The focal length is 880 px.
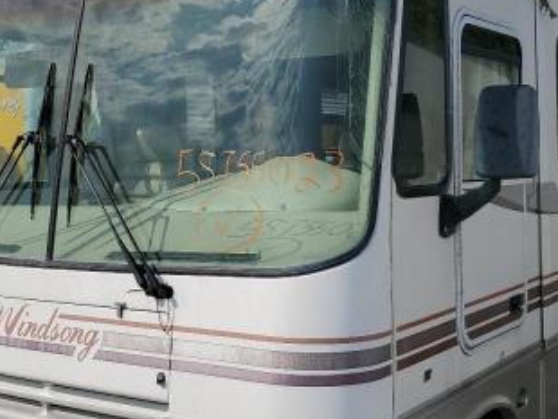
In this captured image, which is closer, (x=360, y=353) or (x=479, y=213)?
(x=360, y=353)

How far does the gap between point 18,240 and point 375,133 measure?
4.52 ft

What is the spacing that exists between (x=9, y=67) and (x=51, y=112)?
0.38 metres

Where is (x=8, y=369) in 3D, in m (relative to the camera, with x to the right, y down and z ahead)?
(-0.98, 0.58, 3.12)

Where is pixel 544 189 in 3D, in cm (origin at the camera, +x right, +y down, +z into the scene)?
(120, -9, 409)

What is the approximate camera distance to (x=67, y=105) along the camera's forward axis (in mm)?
3199

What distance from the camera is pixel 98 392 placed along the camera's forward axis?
9.63ft

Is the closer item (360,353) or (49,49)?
(360,353)

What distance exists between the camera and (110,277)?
9.58 feet

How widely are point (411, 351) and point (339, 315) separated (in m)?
0.41

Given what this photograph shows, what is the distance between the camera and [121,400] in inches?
114

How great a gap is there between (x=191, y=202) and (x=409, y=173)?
0.72m

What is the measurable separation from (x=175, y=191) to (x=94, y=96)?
0.51 metres

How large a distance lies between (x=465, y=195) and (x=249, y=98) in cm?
87

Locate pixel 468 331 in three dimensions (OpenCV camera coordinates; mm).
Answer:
(707, 458, 3348)

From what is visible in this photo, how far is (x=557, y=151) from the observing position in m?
4.24

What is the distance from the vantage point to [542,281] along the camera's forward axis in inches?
160

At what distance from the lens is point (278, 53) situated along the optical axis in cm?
286

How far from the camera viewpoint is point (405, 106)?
2.88 m

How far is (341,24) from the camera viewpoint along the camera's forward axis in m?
2.81
